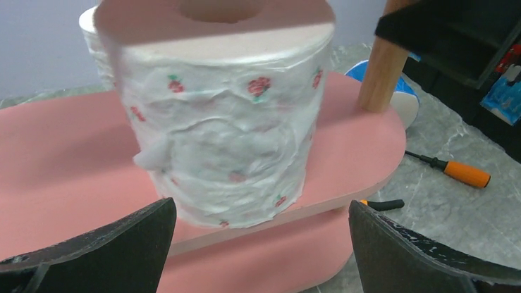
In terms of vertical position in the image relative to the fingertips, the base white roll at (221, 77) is further up.
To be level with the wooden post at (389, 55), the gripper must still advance 151 mm.
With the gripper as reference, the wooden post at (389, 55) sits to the right.
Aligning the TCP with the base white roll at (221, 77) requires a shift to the left.
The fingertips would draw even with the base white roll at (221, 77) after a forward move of 23 mm.
